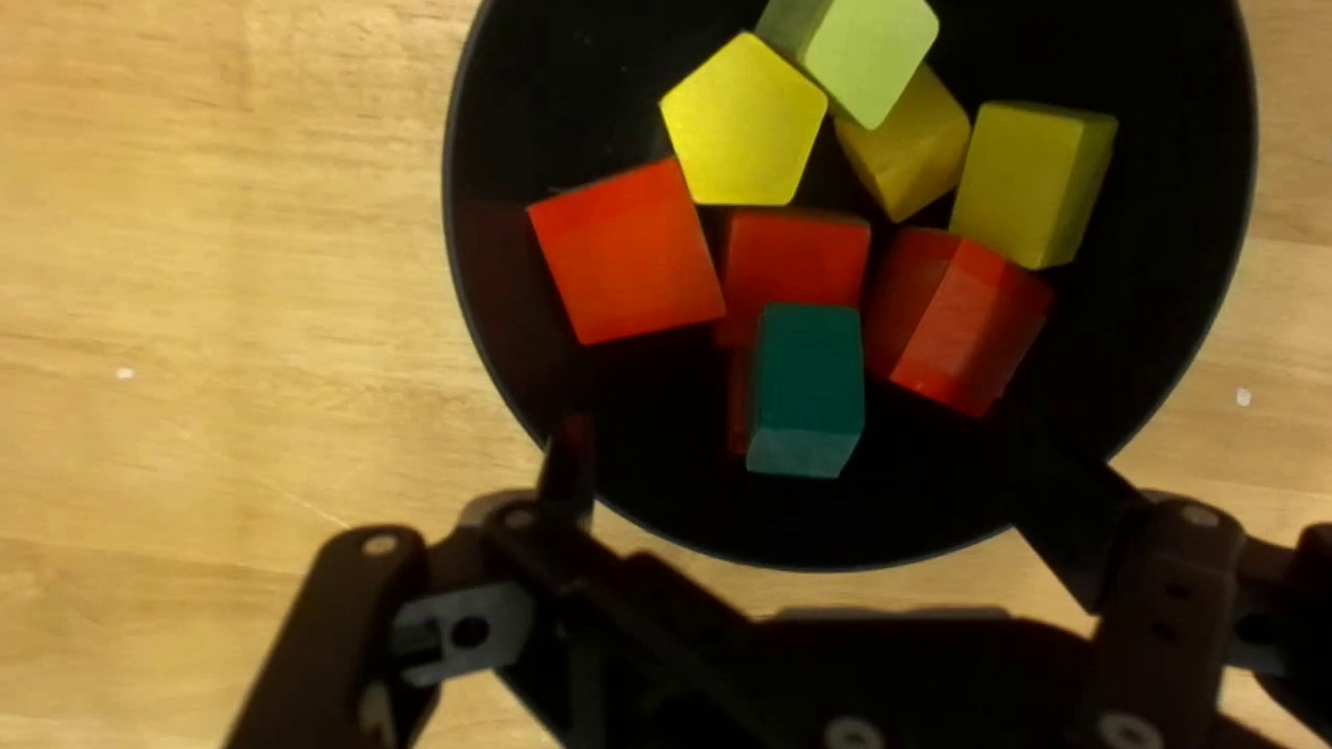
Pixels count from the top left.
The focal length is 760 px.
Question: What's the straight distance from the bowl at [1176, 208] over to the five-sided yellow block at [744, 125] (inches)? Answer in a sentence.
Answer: As the crow flies, the bowl at [1176, 208] to the five-sided yellow block at [744, 125] is 3.9 inches.

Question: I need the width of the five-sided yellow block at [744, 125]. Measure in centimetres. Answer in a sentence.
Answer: The five-sided yellow block at [744, 125] is roughly 3.6 centimetres across.

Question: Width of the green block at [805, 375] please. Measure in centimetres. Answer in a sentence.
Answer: For the green block at [805, 375], the width is 2.5 centimetres.

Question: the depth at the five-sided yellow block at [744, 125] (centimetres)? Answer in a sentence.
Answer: The camera is separated from the five-sided yellow block at [744, 125] by 17.9 centimetres.

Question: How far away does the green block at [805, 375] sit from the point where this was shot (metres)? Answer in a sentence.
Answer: In this image, the depth of the green block at [805, 375] is roughly 0.178 metres.

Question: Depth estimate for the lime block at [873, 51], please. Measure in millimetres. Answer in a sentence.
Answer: Seen from the camera, the lime block at [873, 51] lies at a depth of 174 millimetres.

